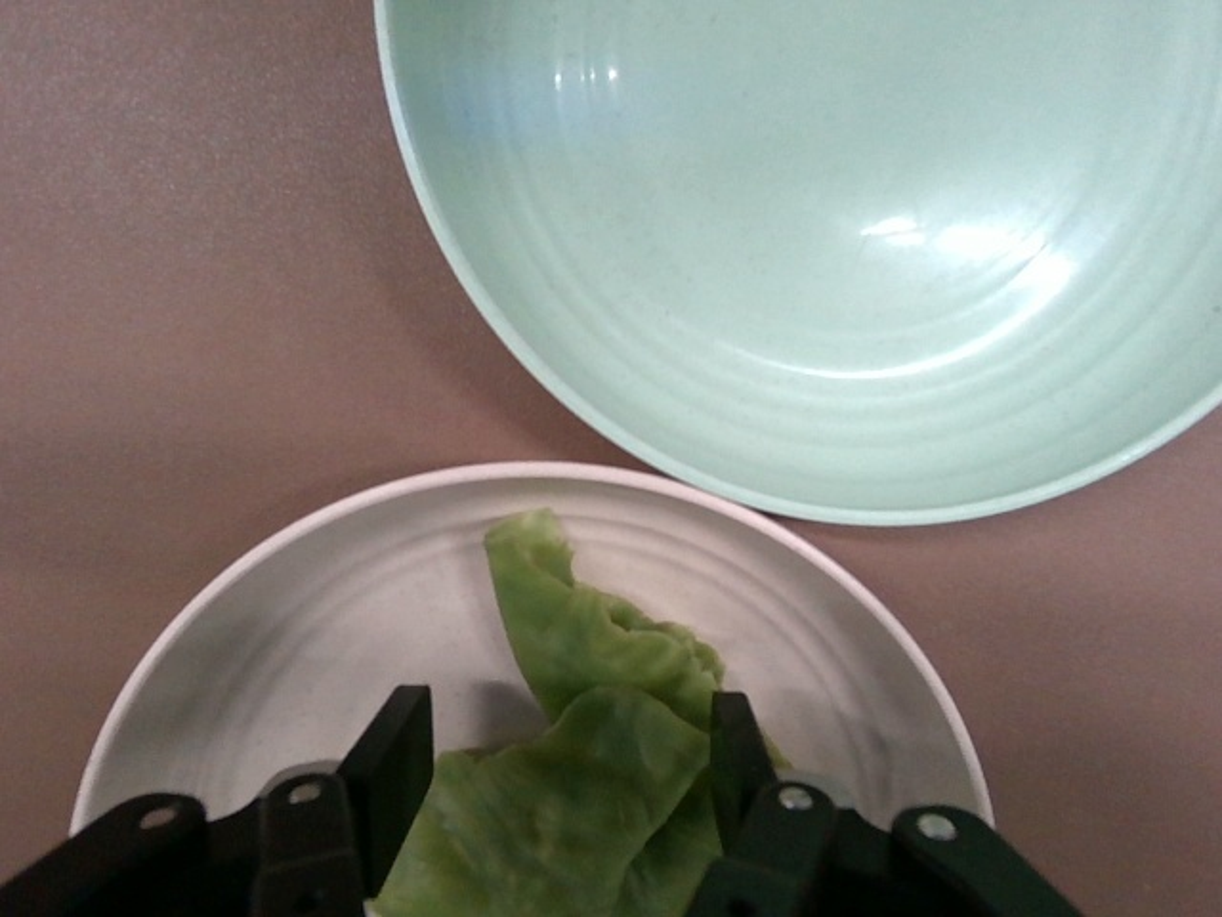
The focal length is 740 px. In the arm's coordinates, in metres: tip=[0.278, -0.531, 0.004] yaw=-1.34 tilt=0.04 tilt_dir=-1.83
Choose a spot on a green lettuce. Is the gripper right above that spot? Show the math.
Green lettuce: pixel (583, 765)
Going straight down, the gripper lands at: (570, 746)
Error right in the picture: about 0.003 m
Error up in the picture: about 0.000 m
Picture right, in the arm's axes = (cos(yaw), sin(yaw)) = (cos(-1.34), sin(-1.34)) = (0.229, -0.973)
Picture up, in the arm's axes = (-sin(yaw), cos(yaw)) = (0.973, 0.229)
Move = error right * picture right + error up * picture up = 0.003 * (0.229, -0.973) + 0.000 * (0.973, 0.229) = (0.001, -0.003) m
Target = tip + move = (0.278, -0.531) + (0.001, -0.003) = (0.279, -0.534) m
Distance to move = sqrt(0.001^2 + (-0.003)^2) = 0.003 m
Lined up (within 0.02 m)? 0.003 < 0.02, so yes
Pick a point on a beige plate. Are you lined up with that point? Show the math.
Beige plate: pixel (289, 623)
Going straight down, the gripper lands at: (570, 746)
Error right in the picture: about -0.060 m
Error up in the picture: about 0.029 m
Picture right, in the arm's axes = (cos(yaw), sin(yaw)) = (cos(-1.34), sin(-1.34)) = (0.229, -0.973)
Picture up, in the arm's axes = (-sin(yaw), cos(yaw)) = (0.973, 0.229)
Move = error right * picture right + error up * picture up = -0.060 * (0.229, -0.973) + 0.029 * (0.973, 0.229) = (0.014, 0.065) m
Target = tip + move = (0.278, -0.531) + (0.014, 0.065) = (0.292, -0.466) m
Distance to move = sqrt(0.014^2 + 0.065^2) = 0.066 m
Lined up (within 0.02 m)? 0.066 >= 0.02, so no
